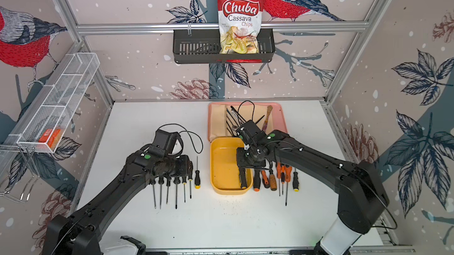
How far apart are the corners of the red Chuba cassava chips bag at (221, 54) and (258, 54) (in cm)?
14.3
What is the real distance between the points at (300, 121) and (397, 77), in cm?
41.9
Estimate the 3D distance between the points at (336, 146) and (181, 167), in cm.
74.5
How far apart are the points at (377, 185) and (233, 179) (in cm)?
52.8
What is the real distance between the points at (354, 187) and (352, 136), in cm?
75.5
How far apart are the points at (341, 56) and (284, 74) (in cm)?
26.9
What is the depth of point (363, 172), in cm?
49.2
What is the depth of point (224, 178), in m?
0.93
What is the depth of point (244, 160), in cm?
78.5
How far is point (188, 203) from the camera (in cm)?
88.6
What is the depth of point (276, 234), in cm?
82.3
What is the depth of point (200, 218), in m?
0.84
